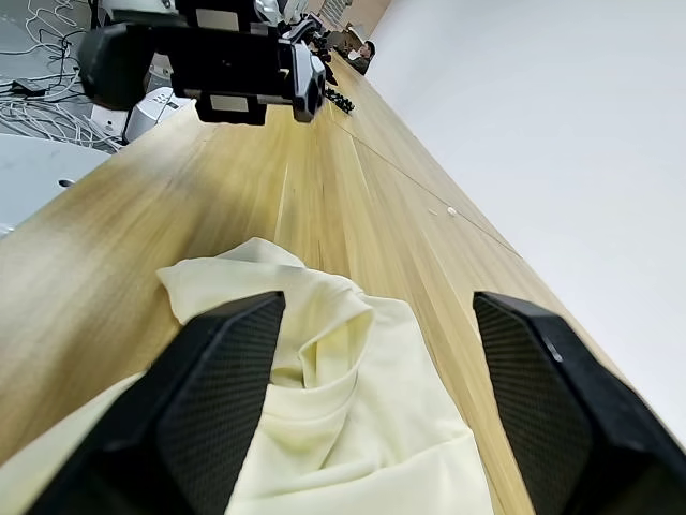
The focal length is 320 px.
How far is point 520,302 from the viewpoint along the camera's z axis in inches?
3.45

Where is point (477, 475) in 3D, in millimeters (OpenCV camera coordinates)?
(90, 143, 233)

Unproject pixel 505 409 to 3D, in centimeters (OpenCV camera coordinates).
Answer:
(3.8, 3.3, 8.1)

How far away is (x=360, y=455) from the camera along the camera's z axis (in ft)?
0.627

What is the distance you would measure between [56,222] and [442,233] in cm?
56.9

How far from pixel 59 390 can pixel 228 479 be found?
12.9 centimetres

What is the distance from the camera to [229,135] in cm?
42.4

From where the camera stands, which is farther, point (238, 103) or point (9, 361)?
point (238, 103)

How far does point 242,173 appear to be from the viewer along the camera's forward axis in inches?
14.73

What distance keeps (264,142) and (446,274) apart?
1.105ft

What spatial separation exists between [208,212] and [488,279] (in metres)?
0.492

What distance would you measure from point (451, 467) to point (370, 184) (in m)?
0.489

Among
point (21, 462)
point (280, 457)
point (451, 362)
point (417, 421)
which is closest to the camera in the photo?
point (21, 462)

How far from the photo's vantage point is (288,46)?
7.22 inches

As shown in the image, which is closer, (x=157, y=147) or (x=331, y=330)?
(x=331, y=330)

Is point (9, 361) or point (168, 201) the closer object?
point (9, 361)

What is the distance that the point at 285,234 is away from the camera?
336mm

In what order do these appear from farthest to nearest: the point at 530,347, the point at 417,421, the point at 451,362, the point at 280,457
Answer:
the point at 451,362 > the point at 417,421 > the point at 280,457 > the point at 530,347

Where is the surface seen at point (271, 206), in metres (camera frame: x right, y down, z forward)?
(-0.088, -0.077, 0.359)

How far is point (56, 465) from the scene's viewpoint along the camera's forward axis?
11.6 cm

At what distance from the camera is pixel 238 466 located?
7.2cm

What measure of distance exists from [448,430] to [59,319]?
0.845 feet

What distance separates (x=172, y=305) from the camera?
0.197 metres
